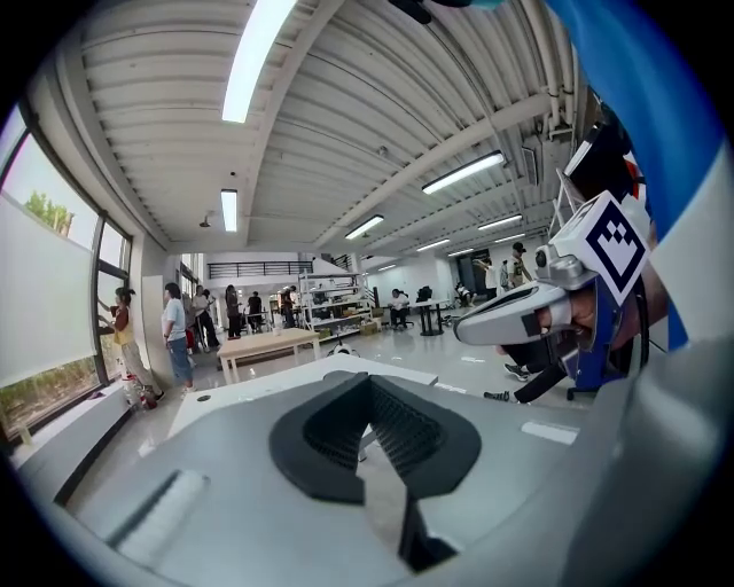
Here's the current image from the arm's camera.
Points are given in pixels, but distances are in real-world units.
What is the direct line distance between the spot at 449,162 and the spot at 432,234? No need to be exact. About 10 feet.
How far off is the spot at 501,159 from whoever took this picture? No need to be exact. About 5 feet.
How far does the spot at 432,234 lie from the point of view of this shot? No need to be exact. About 17 feet.
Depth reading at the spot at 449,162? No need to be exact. About 7 feet.
